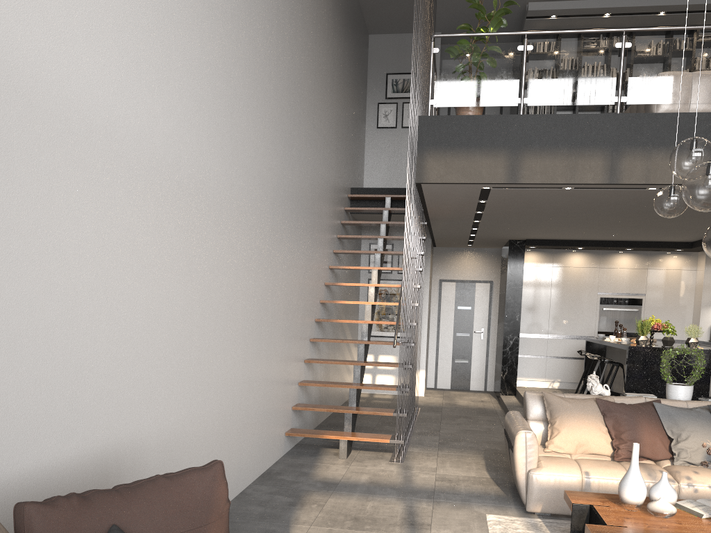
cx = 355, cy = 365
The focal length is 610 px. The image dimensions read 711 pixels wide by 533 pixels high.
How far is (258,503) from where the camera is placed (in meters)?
4.54

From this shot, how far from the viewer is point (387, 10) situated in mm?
9162

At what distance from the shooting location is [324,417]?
26.1ft

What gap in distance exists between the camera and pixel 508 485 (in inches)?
206

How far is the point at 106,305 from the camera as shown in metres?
2.79

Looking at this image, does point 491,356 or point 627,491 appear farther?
point 491,356

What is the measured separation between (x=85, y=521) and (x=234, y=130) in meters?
3.21

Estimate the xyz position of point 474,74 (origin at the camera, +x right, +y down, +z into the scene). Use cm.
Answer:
(108, -264, 552)

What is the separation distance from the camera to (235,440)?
15.1 feet

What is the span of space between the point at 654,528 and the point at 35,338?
315cm

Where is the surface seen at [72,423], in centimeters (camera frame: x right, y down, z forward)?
(-120, 25, 258)

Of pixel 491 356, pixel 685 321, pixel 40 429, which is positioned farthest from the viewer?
pixel 491 356

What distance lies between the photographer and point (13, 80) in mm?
2144

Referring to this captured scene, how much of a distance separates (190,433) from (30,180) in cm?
190

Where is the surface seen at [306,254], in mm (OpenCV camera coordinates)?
(-526, -1193, 6527)

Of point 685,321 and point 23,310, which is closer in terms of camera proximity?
point 23,310

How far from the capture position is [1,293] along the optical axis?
84.2 inches

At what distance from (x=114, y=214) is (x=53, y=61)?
67cm

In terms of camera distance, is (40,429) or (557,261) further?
(557,261)

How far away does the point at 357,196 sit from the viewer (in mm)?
8785

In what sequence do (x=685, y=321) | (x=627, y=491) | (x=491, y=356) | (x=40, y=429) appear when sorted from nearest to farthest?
1. (x=40, y=429)
2. (x=627, y=491)
3. (x=685, y=321)
4. (x=491, y=356)

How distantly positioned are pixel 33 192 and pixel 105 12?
993mm

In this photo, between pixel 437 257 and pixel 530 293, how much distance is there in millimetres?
2009
